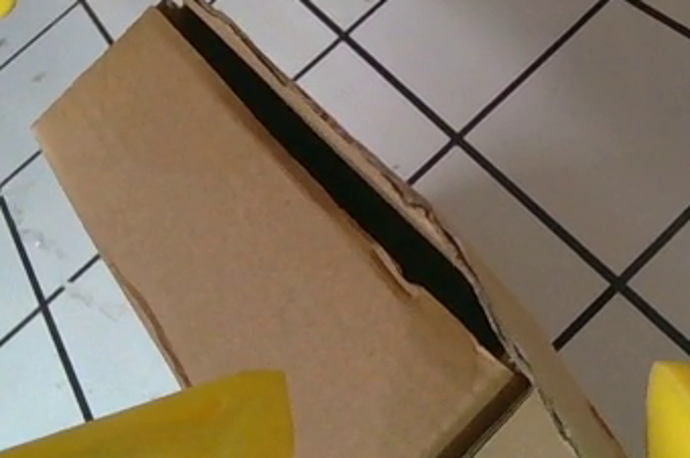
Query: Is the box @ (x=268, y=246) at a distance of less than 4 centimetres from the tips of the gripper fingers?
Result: No.
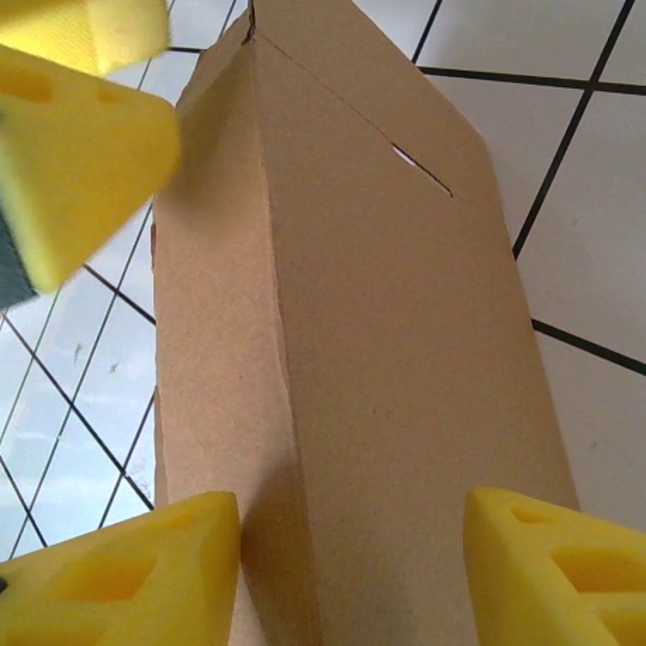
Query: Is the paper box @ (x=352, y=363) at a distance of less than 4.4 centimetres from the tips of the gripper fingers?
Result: Yes.
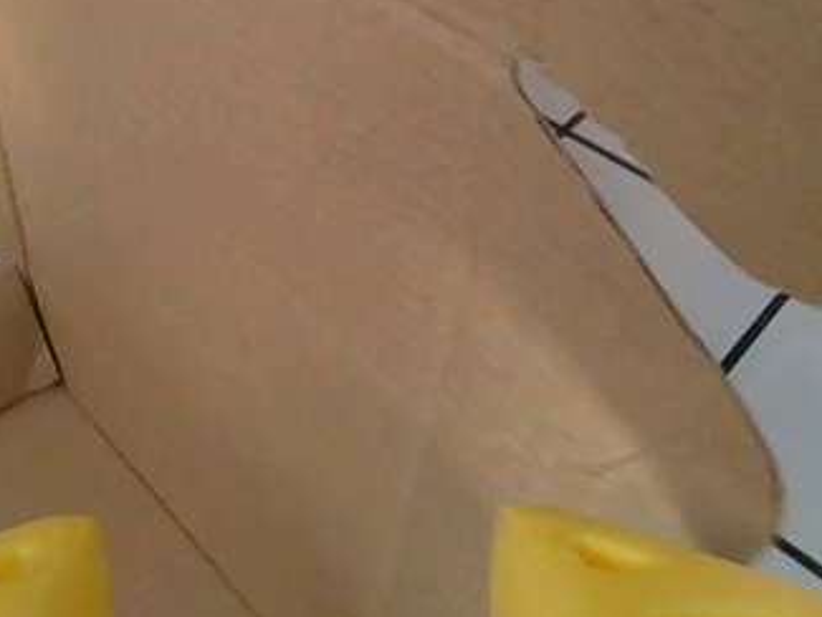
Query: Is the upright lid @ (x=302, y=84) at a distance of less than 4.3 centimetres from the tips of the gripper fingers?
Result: No.
